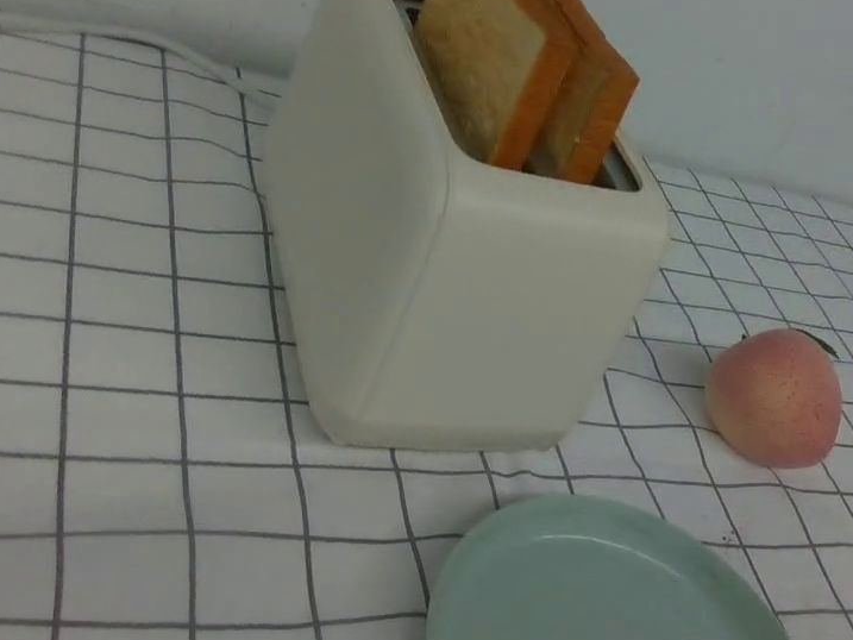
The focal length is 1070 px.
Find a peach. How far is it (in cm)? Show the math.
Location: (771, 388)
Endpoints: (773, 331), (773, 466)
Size in the image = 466 - 331 = 135 px
Physical size ≈ 7.7 cm
Distance from the camera = focal length · physical size / size in the image = 1070 · 7.7 / 135 = 61.0 cm
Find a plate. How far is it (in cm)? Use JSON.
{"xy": [575, 578], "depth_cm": 50.1}
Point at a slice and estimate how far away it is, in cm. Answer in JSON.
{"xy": [496, 41], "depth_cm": 46.6}
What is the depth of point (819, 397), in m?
0.596
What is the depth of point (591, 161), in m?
0.465
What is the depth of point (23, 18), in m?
0.662
